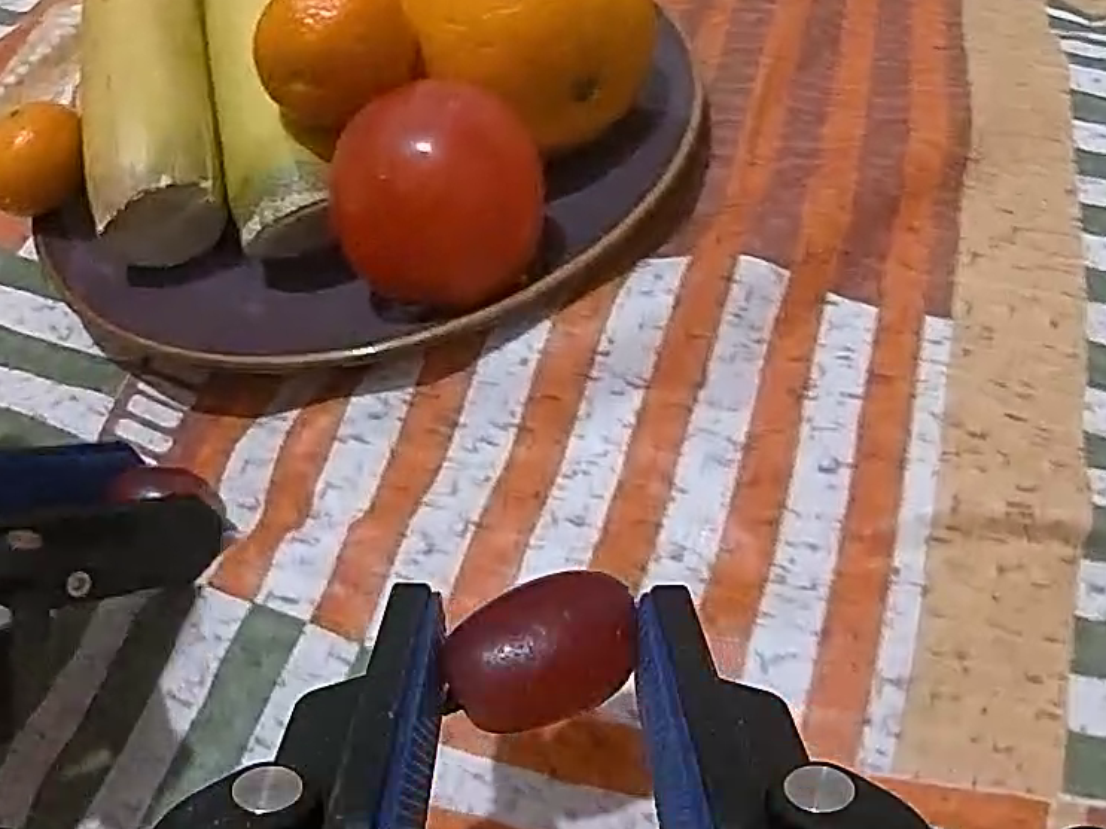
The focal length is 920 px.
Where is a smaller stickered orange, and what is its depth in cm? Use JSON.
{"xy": [329, 42], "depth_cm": 18.6}
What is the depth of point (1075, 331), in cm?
18.9
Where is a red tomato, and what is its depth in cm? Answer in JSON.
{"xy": [436, 189], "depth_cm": 18.0}
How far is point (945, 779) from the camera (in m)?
0.142
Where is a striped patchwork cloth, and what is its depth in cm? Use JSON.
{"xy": [1023, 411], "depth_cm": 18.1}
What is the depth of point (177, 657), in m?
0.169
